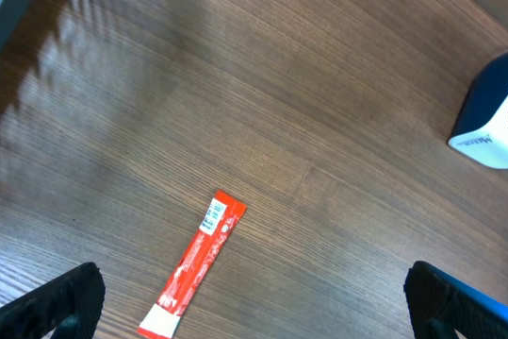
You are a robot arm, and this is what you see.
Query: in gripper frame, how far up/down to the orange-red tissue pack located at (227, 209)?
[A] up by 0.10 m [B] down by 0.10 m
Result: B
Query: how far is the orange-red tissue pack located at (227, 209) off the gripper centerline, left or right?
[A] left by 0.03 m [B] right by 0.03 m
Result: A
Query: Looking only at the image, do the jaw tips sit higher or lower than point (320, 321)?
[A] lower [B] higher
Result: B
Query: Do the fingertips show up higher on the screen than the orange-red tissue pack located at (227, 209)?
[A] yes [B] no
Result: B
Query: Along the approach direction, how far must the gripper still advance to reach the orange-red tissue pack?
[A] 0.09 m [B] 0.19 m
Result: B
